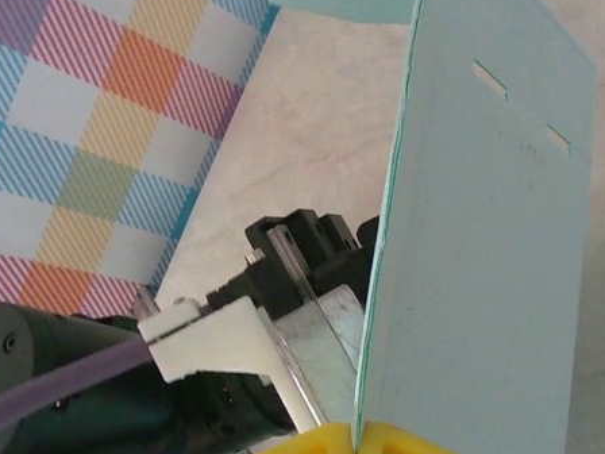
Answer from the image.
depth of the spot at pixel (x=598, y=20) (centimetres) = 37.1
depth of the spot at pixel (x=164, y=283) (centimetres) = 81.3
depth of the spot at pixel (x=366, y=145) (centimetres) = 53.5
